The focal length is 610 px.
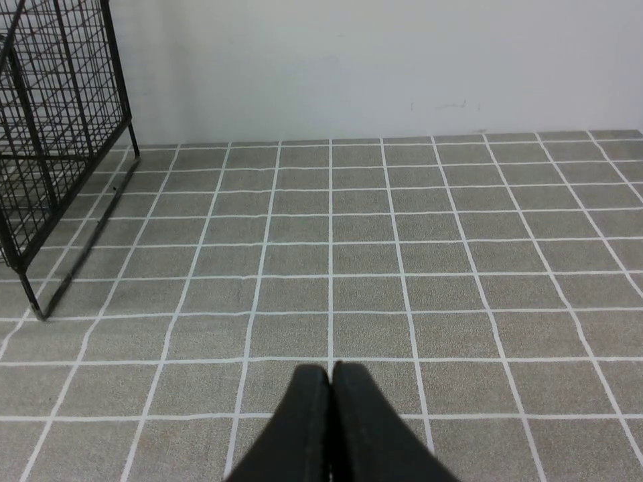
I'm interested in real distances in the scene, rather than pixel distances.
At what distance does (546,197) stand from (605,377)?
0.639 feet

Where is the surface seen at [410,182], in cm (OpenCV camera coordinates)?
(7.7, -5.0, 52.4)

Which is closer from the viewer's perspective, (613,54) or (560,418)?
(560,418)

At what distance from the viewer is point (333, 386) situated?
10.3cm

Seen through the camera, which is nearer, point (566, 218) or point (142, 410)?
point (142, 410)

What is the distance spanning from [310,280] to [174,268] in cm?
9.8

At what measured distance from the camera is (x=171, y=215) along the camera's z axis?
487mm

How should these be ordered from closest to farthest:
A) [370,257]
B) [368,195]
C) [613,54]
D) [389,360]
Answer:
[389,360] < [370,257] < [368,195] < [613,54]

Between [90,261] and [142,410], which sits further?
[90,261]

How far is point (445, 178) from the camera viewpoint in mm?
527

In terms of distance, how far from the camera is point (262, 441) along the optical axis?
3.36 inches

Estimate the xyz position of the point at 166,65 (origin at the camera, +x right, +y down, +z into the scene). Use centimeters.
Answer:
(-14.1, -16.0, 55.5)

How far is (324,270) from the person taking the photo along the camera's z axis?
1.391ft

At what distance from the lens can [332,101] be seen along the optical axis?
22.77 inches

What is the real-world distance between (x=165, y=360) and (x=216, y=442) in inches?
2.75

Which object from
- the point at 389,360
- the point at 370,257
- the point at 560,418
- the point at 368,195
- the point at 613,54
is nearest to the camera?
the point at 560,418

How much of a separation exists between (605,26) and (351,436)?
0.560 meters

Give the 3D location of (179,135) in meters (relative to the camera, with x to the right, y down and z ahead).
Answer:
(-0.139, -0.103, 0.595)

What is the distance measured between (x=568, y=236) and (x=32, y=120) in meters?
0.377

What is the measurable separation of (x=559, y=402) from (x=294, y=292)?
0.565ft

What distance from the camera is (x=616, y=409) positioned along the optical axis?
32.2 centimetres

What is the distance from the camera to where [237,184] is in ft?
1.731

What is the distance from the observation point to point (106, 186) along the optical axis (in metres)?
0.527
